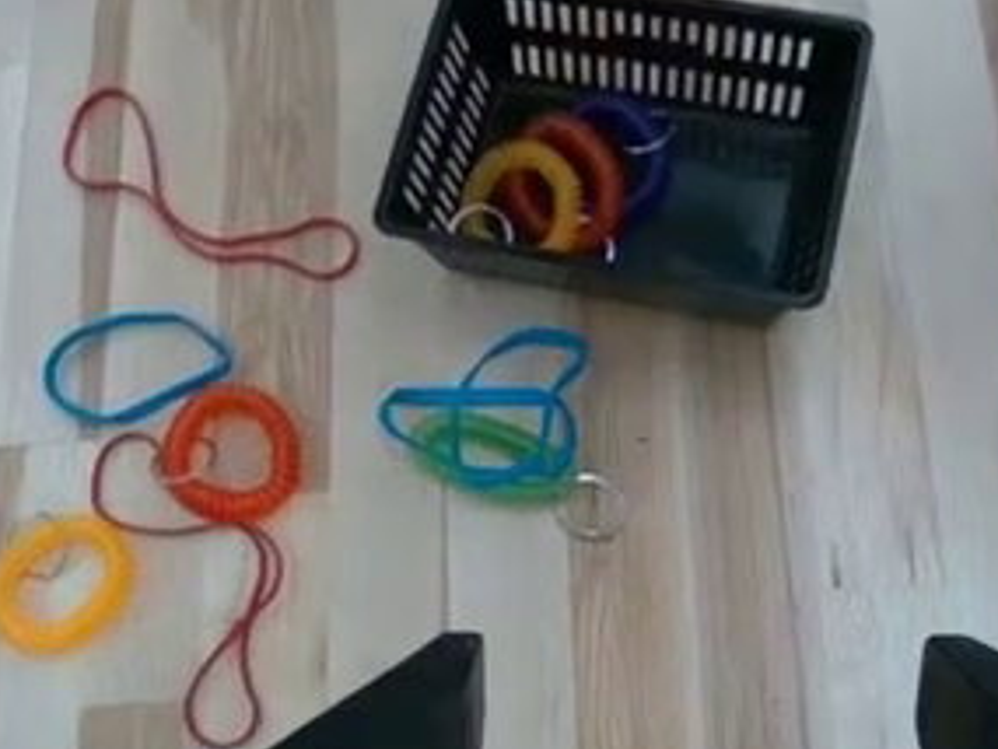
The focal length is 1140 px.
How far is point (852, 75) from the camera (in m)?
0.392
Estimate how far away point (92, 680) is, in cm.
40.5
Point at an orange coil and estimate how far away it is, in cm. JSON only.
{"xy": [218, 502], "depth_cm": 41.5}
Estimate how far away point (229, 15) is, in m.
0.477
